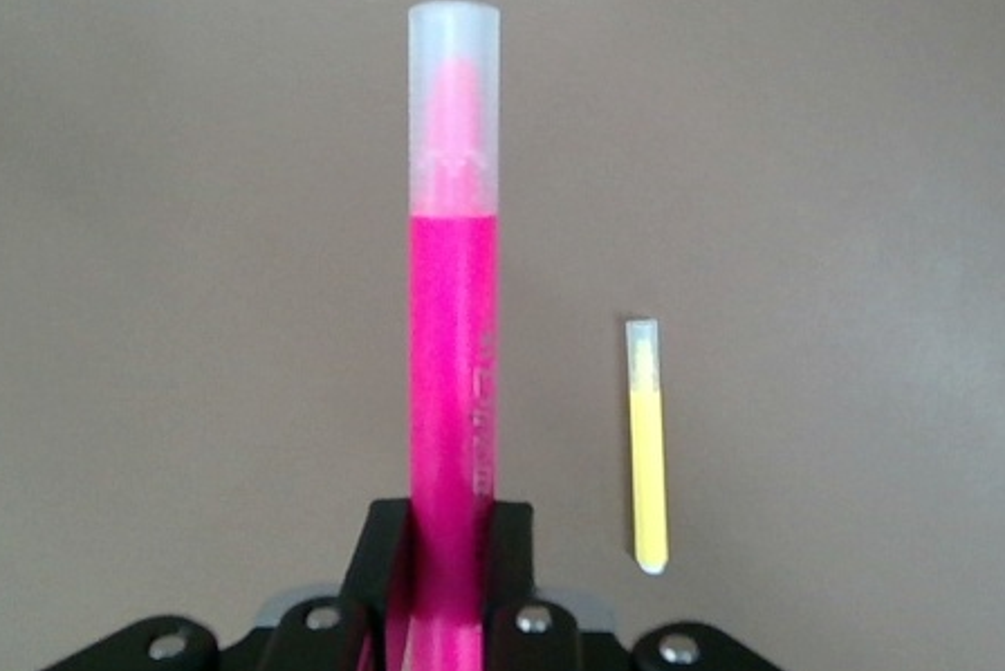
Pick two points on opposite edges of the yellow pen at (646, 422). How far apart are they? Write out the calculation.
True size ≈ 13.5 cm
Edges: (642, 319), (652, 572)
Size in the image = √((652 - 642)² + (572 - 319)²) = 253 px
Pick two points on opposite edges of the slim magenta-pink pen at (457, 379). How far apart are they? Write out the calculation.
True size ≈ 1.4 cm
Edges: (409, 379), (494, 379)
Size in the image = 494 - 409 = 85 px
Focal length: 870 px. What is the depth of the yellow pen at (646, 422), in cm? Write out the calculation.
Depth = focal length × true size / size in the image = 870 × 13.5 / 253 = 46.4 cm
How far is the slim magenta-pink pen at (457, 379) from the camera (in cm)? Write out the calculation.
Depth = focal length × true size / size in the image = 870 × 1.4 / 85 = 14.3 cm
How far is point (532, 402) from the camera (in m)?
0.442
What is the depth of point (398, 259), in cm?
43.0
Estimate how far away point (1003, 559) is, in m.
0.459
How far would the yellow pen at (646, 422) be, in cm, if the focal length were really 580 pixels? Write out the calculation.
Depth = focal length × true size / size in the image = 580 × 13.5 / 253 = 30.9 cm
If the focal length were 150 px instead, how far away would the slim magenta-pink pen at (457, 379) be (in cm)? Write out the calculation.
Depth = focal length × true size / size in the image = 150 × 1.4 / 85 = 2.5 cm
